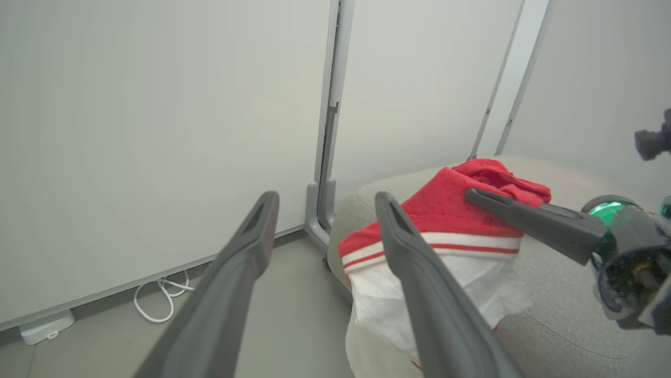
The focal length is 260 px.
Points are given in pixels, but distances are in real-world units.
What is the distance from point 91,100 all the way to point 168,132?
134 mm

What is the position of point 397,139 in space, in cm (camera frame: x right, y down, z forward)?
(24.9, -16.5, 103.2)

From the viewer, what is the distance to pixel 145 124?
511mm

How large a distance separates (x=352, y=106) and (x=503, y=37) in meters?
0.923

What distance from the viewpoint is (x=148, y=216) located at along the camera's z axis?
58.0 centimetres

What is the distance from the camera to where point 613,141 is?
0.982m

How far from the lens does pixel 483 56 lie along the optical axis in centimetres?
114.1

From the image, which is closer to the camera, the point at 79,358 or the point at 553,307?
the point at 553,307

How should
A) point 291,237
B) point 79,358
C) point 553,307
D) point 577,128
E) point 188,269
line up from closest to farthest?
point 553,307 < point 79,358 < point 188,269 < point 291,237 < point 577,128

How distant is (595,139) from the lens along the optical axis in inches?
40.32

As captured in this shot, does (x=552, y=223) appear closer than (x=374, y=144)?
Yes

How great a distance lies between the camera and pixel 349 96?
80.4cm

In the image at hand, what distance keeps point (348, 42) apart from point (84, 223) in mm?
766

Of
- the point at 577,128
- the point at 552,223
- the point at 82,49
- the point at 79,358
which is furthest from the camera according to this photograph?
the point at 577,128

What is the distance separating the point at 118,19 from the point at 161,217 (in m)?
0.408

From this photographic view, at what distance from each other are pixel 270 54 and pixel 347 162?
1.443ft

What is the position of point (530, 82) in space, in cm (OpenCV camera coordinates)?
(91.0, -45.7, 116.6)

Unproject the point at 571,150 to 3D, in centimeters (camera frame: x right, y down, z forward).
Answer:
(104.5, -13.0, 110.2)

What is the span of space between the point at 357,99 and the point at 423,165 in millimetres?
576

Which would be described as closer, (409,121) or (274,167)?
(274,167)

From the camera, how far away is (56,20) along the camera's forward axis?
1.234 feet

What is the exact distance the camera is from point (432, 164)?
49.95 inches

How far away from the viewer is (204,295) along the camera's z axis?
6.3cm
